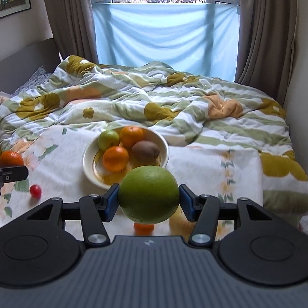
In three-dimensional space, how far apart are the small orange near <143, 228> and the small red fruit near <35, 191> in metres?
about 0.255 m
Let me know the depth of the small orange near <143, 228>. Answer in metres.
about 0.275 m
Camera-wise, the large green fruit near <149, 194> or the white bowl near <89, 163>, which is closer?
the large green fruit
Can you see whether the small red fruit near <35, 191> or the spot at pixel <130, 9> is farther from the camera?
the spot at pixel <130, 9>
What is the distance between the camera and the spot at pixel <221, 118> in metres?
about 0.822 m
